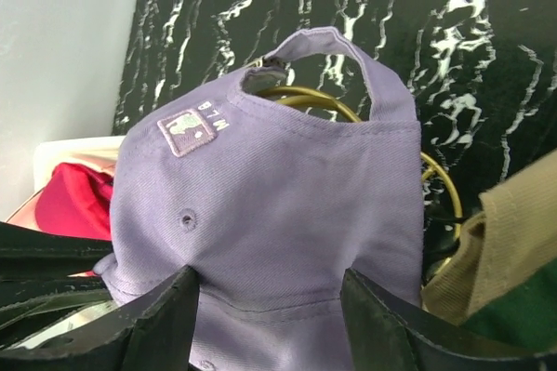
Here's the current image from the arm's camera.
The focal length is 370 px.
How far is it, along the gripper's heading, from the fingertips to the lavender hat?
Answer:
1.2 cm
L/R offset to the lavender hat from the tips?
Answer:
0.9 cm to the left
